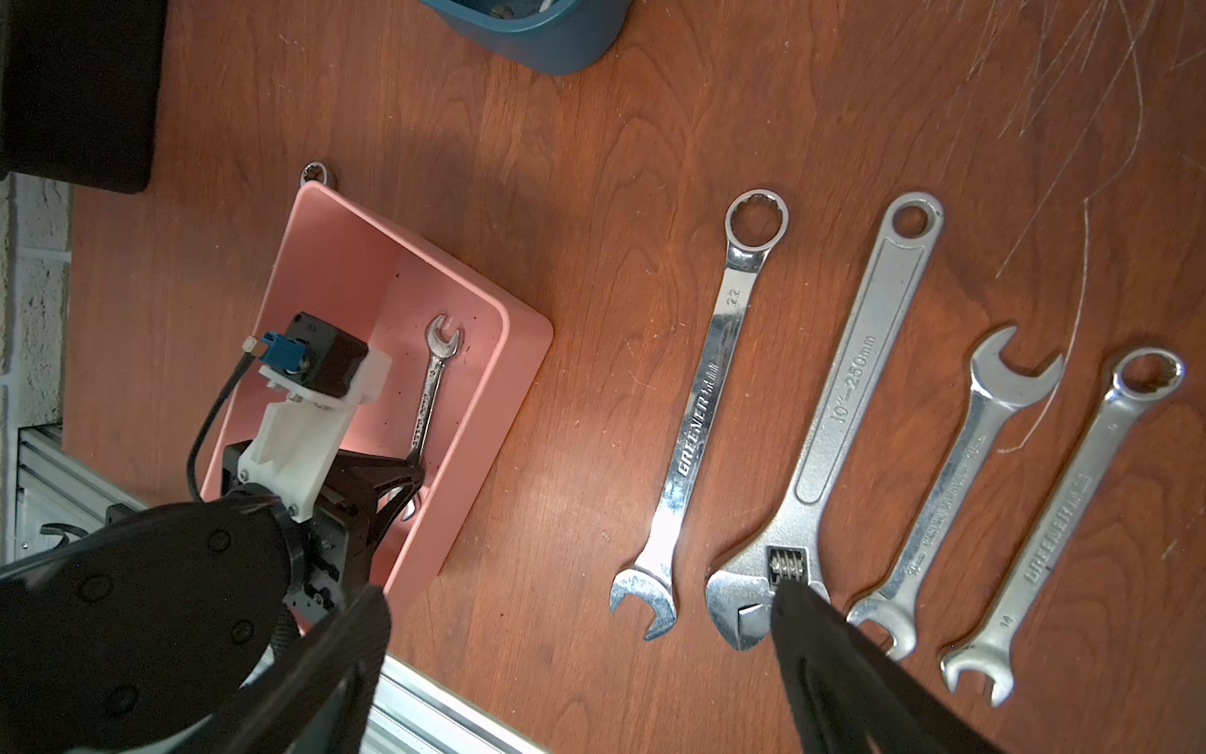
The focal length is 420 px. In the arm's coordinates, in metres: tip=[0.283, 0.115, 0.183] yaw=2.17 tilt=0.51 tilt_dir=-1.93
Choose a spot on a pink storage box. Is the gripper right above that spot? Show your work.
Pink storage box: pixel (522, 340)
Going straight down, the gripper lands at: (678, 451)
Offset right in the image: about -0.081 m
Offset up in the image: about 0.060 m
Image right, in the arm's axes = (cos(yaw), sin(yaw)) = (cos(2.17), sin(2.17)) = (-0.564, 0.826)
Image up, in the arm's axes = (-sin(yaw), cos(yaw)) = (-0.826, -0.564)
Move = offset right * image right + offset up * image up = -0.081 * (-0.564, 0.826) + 0.060 * (-0.826, -0.564) = (-0.004, -0.101) m
Goal = tip + move = (0.283, 0.115) + (-0.004, -0.101) = (0.279, 0.014) m
Length of the move = sqrt((-0.004)^2 + (-0.101)^2) = 0.101 m
Lined up (within 0.02 m)? 0.101 >= 0.02, so no
